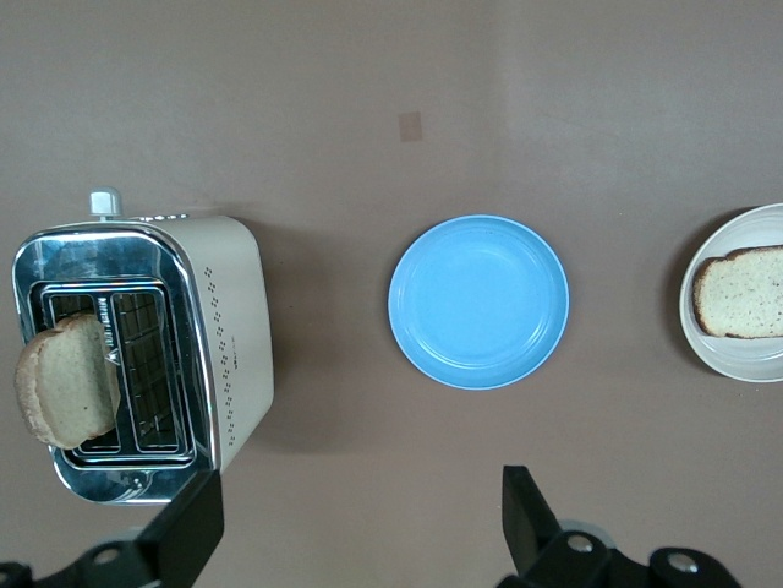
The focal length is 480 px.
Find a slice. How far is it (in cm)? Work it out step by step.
Pixel: (66, 382)
Edges: (50, 330), (83, 441)
Size in pixels = √((83 − 50)² + (441 − 330)²) = 116 px
Physical size ≈ 9.5 cm
Distance = focal length × physical size ÷ size in pixels = 480 × 9.5 ÷ 116 = 39.3 cm
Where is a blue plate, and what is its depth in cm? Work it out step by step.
Pixel: (480, 287)
Edges: (388, 302), (568, 302)
Size in pixels = 568 − 388 = 180 px
Physical size ≈ 20.0 cm
Distance = focal length × physical size ÷ size in pixels = 480 × 20.0 ÷ 180 = 53.3 cm
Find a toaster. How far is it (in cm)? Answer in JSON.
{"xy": [173, 282], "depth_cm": 37.1}
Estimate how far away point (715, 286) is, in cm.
51.2
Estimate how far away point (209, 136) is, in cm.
52.2
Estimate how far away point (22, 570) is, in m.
0.099
